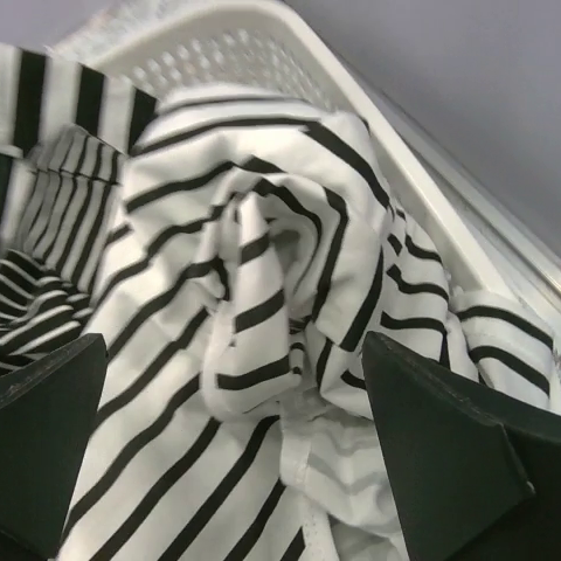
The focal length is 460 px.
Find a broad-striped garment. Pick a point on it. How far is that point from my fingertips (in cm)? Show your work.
Where the fingertips would meet: pixel (233, 344), depth ≈ 14.9 cm
Broad-striped garment: pixel (262, 242), depth ≈ 13.8 cm
Forward = object depth − fingertip depth = 13.8 − 14.9 = -1.1 cm
Right of the fingertips ≈ 0.9 cm
Down from the fingertips ≈ -3.2 cm
Straight-line distance = √(forward² + right² + down²) = √((-1.1)² + 0.9² + (-3.2)²) = 3.5 cm
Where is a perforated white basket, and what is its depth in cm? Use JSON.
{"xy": [249, 41], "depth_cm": 31.9}
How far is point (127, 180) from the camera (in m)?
0.180
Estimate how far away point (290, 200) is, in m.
0.142
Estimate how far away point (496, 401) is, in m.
0.088
